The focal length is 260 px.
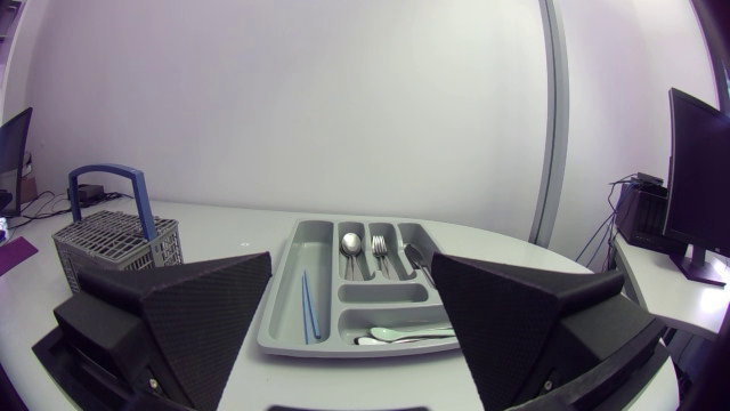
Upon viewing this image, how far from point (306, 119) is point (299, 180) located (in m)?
0.191

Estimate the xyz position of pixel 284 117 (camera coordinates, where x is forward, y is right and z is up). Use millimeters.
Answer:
(747, -212, 229)

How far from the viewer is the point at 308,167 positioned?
0.785 meters

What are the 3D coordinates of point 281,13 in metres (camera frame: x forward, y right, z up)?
(0.661, -0.234, 0.572)

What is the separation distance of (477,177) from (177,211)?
997 millimetres

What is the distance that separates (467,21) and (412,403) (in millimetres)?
971

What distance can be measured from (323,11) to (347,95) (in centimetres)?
29.4

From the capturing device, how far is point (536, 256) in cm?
51.7

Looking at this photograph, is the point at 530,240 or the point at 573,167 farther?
the point at 573,167

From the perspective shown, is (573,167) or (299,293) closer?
(299,293)

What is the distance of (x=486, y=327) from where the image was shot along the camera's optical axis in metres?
0.061

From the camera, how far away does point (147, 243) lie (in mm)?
244

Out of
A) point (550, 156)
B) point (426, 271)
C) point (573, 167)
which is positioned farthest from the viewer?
point (573, 167)

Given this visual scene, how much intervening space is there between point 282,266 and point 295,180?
1.479ft

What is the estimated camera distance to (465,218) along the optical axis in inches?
32.82

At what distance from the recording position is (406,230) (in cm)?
57.6

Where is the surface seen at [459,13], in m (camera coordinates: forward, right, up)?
(0.662, 0.348, 0.597)

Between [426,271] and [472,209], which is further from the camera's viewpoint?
[472,209]

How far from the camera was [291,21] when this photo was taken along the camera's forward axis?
0.670m

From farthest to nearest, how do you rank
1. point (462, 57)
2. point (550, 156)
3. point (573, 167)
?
point (573, 167) > point (462, 57) > point (550, 156)

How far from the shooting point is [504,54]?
27.33 inches

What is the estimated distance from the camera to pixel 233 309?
0.068 metres

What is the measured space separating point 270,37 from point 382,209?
0.662 meters
